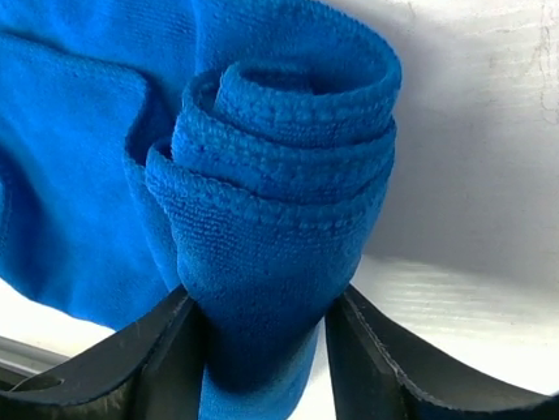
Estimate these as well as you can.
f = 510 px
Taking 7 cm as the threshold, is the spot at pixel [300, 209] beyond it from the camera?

Yes.

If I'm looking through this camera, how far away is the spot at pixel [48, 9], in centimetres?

The spot at pixel [48, 9] sits about 16.1 cm away.

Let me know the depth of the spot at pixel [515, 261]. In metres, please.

The camera is 0.137 m from the spot at pixel [515, 261].

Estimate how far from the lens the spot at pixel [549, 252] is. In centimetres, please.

Looks like 13.1 cm.

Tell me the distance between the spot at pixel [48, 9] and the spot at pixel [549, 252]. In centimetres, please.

It's about 16.2 cm.

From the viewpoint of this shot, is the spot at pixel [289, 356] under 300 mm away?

Yes.

